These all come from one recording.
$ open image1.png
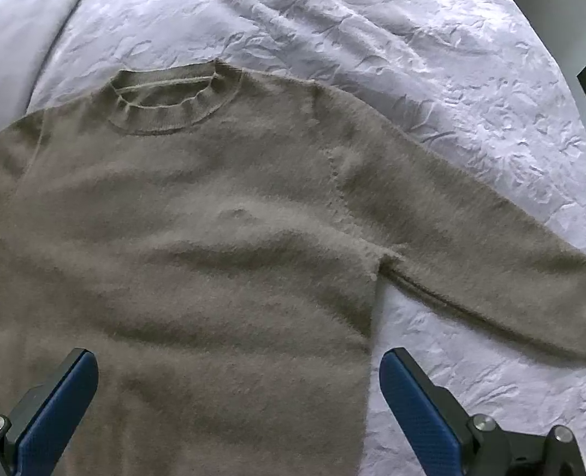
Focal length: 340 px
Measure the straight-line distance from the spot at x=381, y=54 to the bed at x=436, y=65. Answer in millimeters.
75 millimetres

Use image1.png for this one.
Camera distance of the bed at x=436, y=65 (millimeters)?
338 millimetres

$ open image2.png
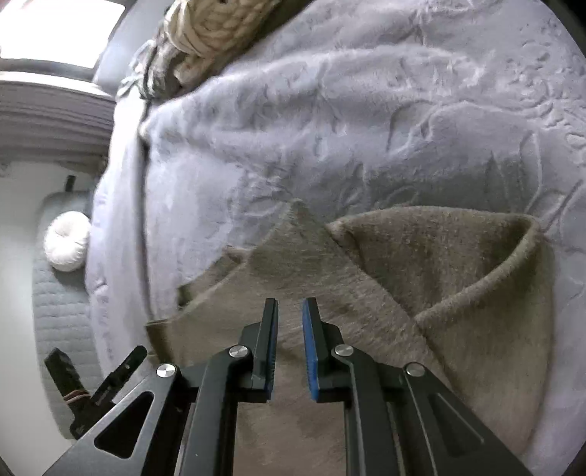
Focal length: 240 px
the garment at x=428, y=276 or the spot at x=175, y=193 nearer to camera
the garment at x=428, y=276

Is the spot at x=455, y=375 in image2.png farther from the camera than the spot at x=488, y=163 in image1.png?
no

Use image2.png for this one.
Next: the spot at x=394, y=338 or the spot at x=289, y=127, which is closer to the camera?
the spot at x=394, y=338

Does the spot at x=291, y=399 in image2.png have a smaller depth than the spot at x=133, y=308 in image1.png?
yes

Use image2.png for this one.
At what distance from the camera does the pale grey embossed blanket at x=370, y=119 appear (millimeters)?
123 millimetres

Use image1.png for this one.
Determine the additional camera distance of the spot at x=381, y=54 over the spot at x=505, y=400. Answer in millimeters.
80 millimetres

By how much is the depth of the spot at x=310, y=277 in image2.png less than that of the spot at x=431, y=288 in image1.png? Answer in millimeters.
132 millimetres

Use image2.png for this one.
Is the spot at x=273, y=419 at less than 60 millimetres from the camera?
no

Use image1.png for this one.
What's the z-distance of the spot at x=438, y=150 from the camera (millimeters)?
318 millimetres

